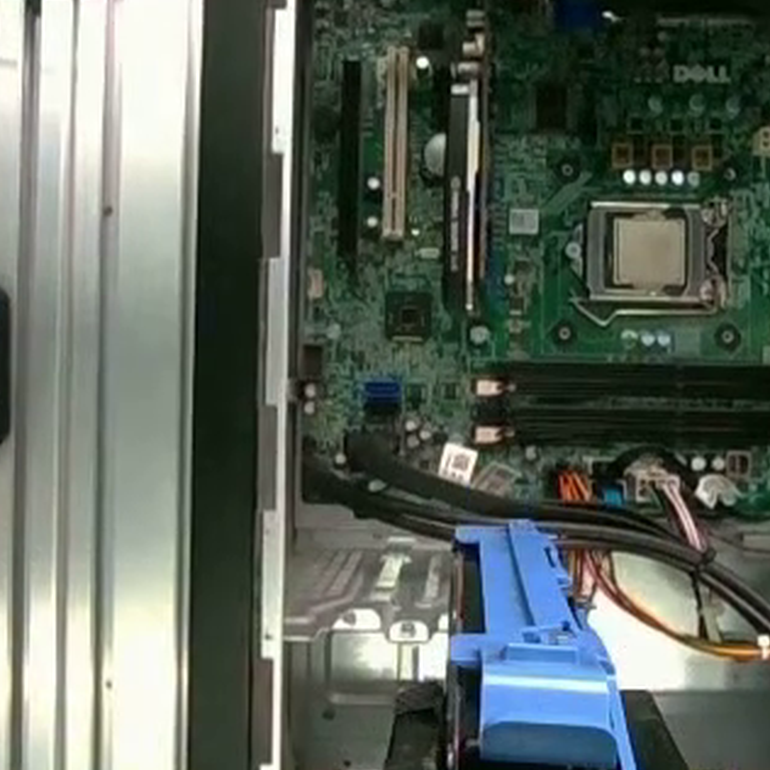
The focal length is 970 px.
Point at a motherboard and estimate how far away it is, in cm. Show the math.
Position in the image: (571, 222)
Edges: (559, 463), (583, 20)
Span in the image = sqrt((583 - 559)**2 + (463 - 20)**2) = 444 px
Actual span ~ 20.3 cm
Distance = focal length * actual span / span in the image = 970 * 20.3 / 444 = 44.3 cm
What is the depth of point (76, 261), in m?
0.456
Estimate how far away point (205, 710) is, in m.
0.280
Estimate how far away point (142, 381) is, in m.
0.456
